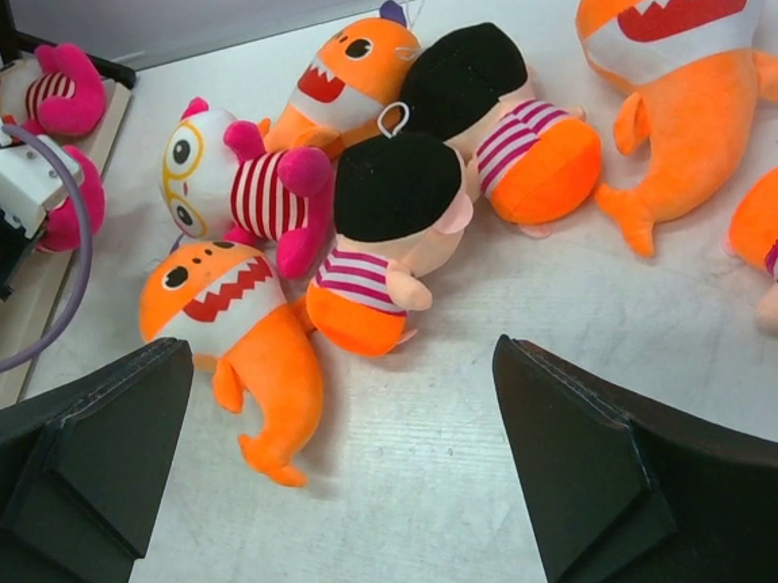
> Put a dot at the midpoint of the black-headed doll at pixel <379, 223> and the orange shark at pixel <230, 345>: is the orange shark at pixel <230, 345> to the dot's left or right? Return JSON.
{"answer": "left"}
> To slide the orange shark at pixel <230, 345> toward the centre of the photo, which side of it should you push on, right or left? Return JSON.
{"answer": "left"}
